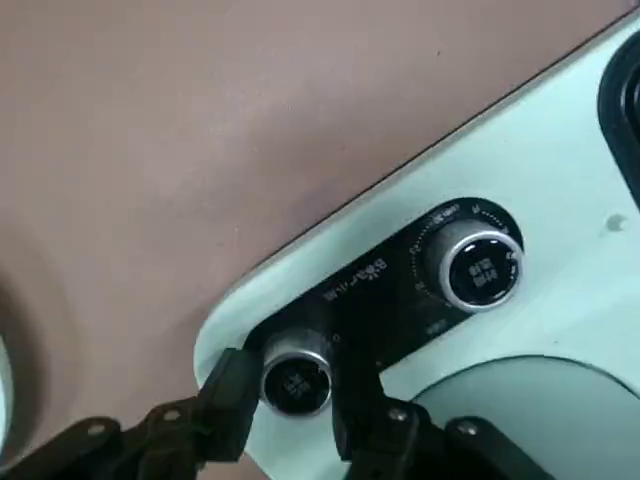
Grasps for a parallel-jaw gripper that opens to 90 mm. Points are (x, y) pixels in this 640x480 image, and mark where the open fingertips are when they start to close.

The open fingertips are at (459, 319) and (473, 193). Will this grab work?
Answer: Yes

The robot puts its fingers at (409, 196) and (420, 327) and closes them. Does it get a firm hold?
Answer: No

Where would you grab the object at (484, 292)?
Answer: [[418, 314], [509, 204]]

